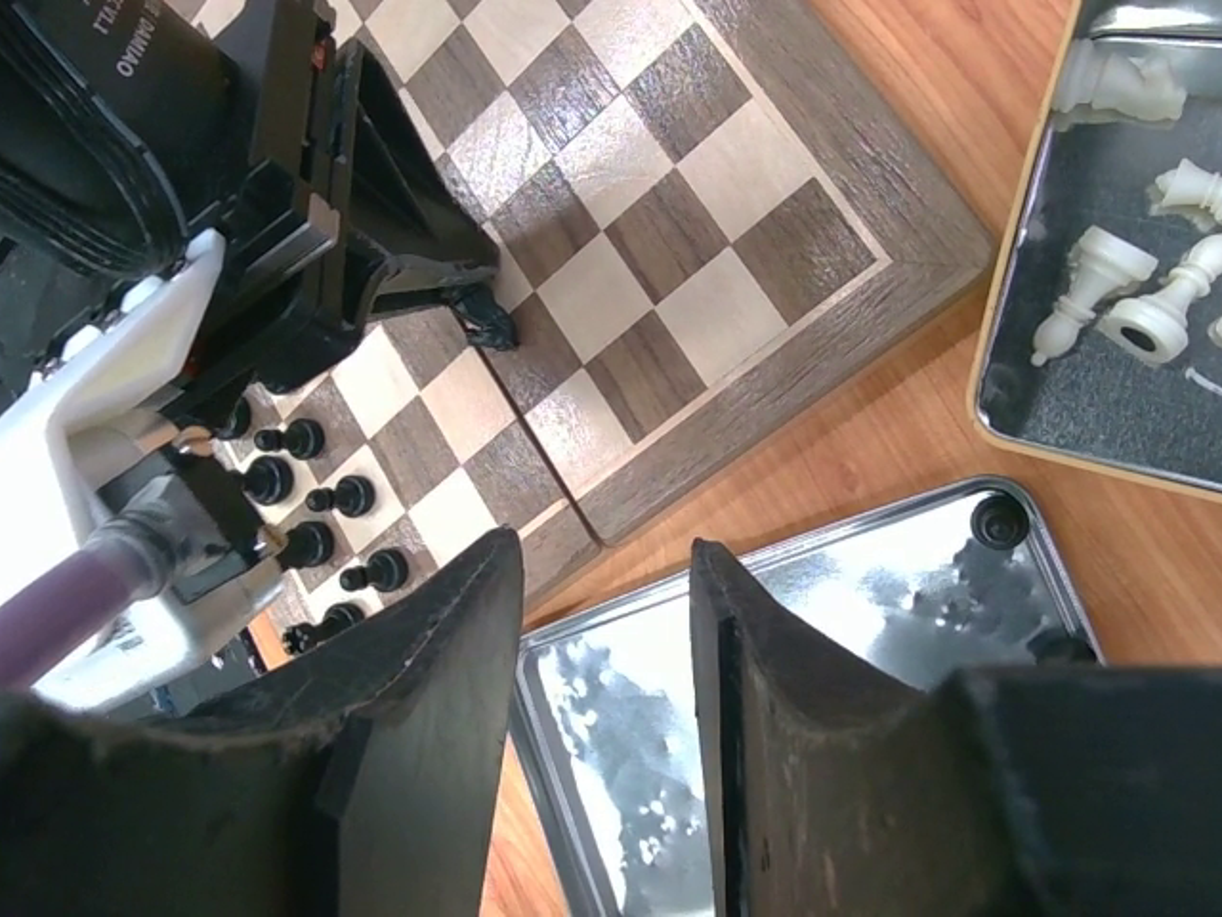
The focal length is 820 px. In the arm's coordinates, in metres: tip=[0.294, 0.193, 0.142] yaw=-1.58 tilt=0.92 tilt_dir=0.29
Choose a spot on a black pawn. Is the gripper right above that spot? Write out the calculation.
Black pawn: pixel (354, 495)
Where the gripper would land: (764, 502)
Offset right in the picture ≈ -0.145 m
Offset up in the picture ≈ 0.001 m
Picture right, in the arm's axes = (cos(yaw), sin(yaw)) = (cos(-1.58), sin(-1.58)) = (-0.009, -1.000)
Picture up, in the arm's axes = (-sin(yaw), cos(yaw)) = (1.000, -0.009)
Move = offset right × picture right + offset up × picture up = -0.145 × (-0.009, -1.000) + 0.001 × (1.000, -0.009) = (0.002, 0.145) m
New position = tip + move = (0.294, 0.193) + (0.002, 0.145) = (0.296, 0.338) m
Length of the move = √(0.002² + 0.145²) = 0.145 m
Lined up (within 0.02 m)? 0.145 ≥ 0.02, so no
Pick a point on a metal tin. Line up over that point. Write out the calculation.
Metal tin: pixel (932, 602)
Where the gripper would land: (764, 502)
Offset right in the picture ≈ 0.052 m
Offset up in the picture ≈ -0.029 m
Picture right, in the arm's axes = (cos(yaw), sin(yaw)) = (cos(-1.58), sin(-1.58)) = (-0.009, -1.000)
Picture up, in the arm's axes = (-sin(yaw), cos(yaw)) = (1.000, -0.009)
Move = offset right × picture right + offset up × picture up = 0.052 × (-0.009, -1.000) + (-0.029) × (1.000, -0.009) = (-0.029, -0.052) m
New position = tip + move = (0.294, 0.193) + (-0.029, -0.052) = (0.265, 0.141) m
Length of the move = √((-0.029)² + (-0.052)²) = 0.060 m
Lined up before the move (within 0.02 m)? 0.060 ≥ 0.02, so no
